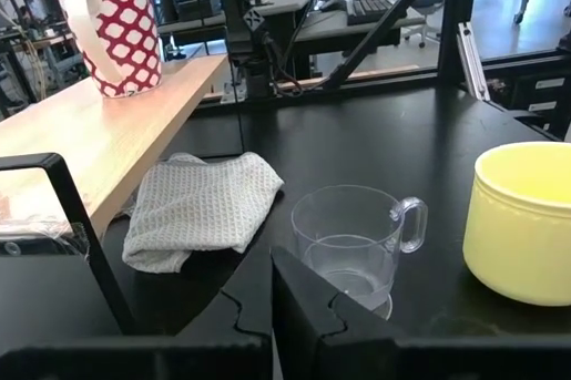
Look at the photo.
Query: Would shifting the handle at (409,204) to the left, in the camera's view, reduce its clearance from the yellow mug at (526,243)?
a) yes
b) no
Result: b
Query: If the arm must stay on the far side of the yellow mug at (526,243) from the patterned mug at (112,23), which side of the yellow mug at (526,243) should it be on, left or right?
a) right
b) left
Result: a
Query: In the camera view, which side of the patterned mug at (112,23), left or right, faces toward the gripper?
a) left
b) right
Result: b
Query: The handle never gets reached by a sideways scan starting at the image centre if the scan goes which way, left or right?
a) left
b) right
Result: a
